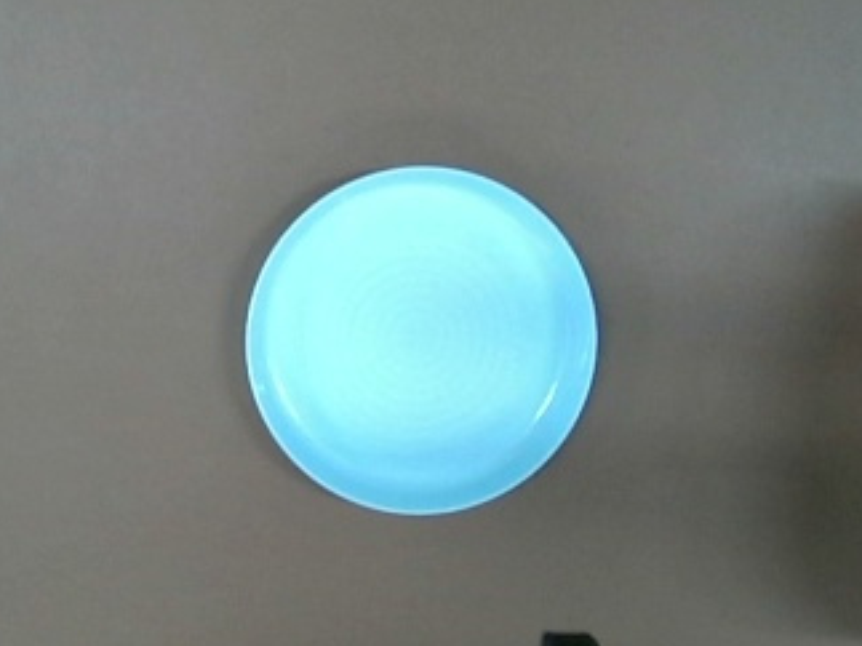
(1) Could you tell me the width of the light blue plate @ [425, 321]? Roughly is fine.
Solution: ~19 cm.
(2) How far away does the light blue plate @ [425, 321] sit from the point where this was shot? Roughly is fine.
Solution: ~56 cm.
